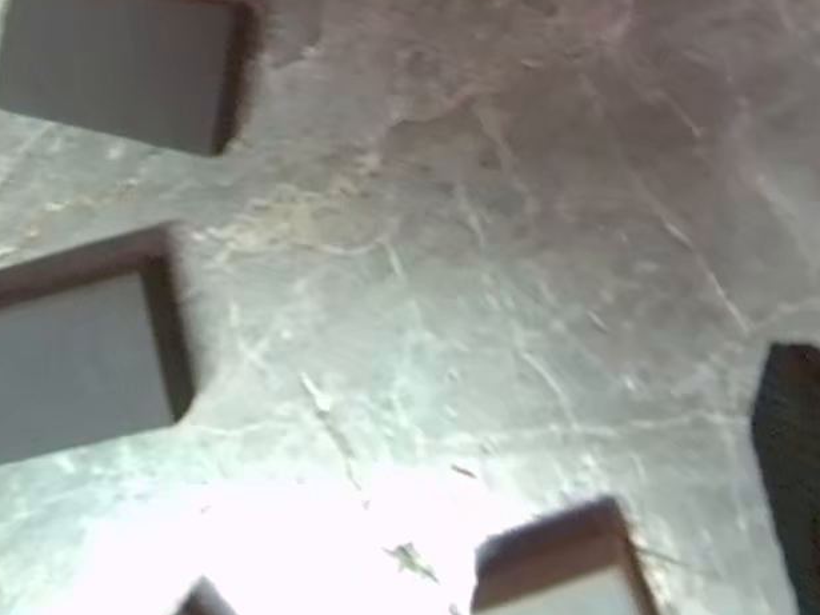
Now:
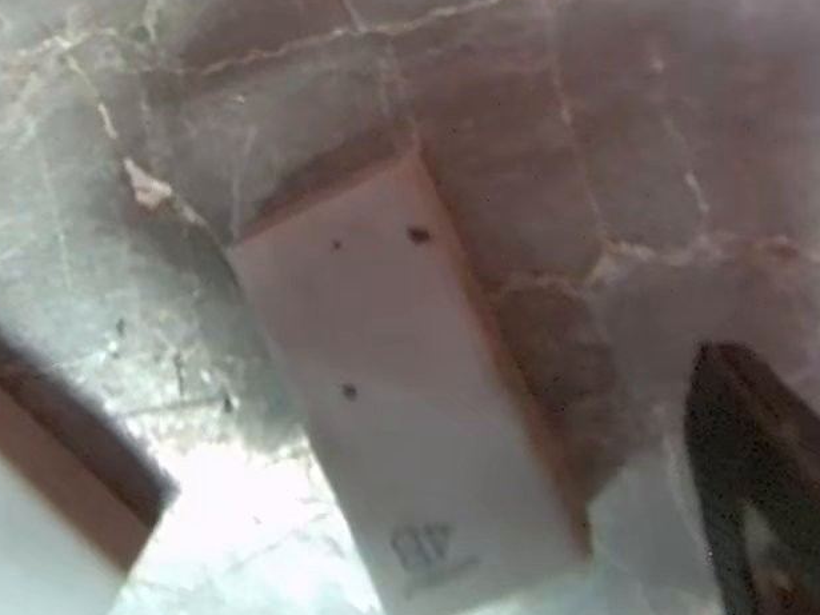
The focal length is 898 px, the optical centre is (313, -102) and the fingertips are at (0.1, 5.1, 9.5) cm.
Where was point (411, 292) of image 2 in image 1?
out of view
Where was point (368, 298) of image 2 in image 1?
out of view
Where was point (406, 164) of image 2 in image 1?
[619, 566]
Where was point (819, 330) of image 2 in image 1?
out of view
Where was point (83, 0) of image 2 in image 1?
[339, 369]
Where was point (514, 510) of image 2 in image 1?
out of view
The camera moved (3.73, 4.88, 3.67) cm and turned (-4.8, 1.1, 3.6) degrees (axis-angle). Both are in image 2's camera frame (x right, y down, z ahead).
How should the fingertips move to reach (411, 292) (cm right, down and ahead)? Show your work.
Same point in image 1: out of view, so can't triangulate
Estimated depth ≈ 10.3 cm
Right of the camera ≈ 1.1 cm
Down from the camera ≈ 4.2 cm
From the fingertips = (right, down, depth) - fingertips = (1.1, 4.2, 10.3) - (0.1, 5.1, 9.5) = (1.0, -0.9, 0.8) cm
Between the fingers? maybe
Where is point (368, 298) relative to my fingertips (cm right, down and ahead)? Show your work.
Same point in image 1: out of view, so can't triangulate
Estimated depth ≈ 10.4 cm
Right of the camera ≈ 0.6 cm
Down from the camera ≈ 4.3 cm
From the fingertips = (right, down, depth) - fingertips = (0.6, 4.3, 10.4) - (0.1, 5.1, 9.5) = (0.5, -0.8, 0.9) cm
Between the fingers? maybe
